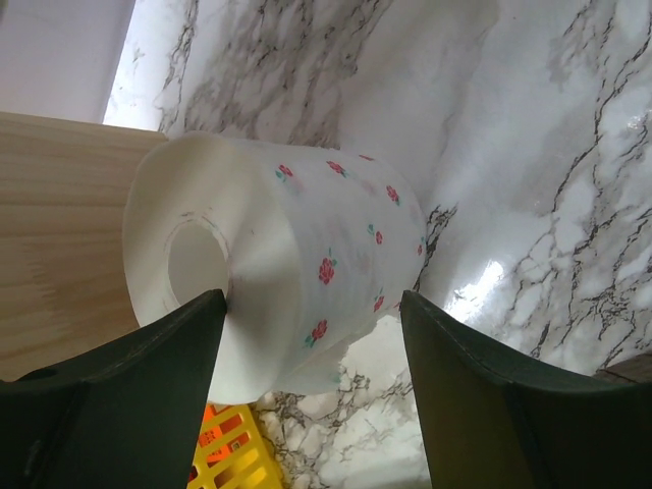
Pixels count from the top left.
Prompt: How much depth separates point (164,363) from point (411,351)?
Response: 40 mm

Prompt: Point (491,43): how much farther than point (286,278)?
Response: 65 mm

Prompt: Is point (120,426) or is point (259,211) the farther one from the camera?
Response: point (259,211)

Prompt: Looking at this photo, what's the depth of point (101,320)?
Response: 211 mm

Prompt: Q: distance between point (120,426) and point (491,43)?
Response: 215 mm

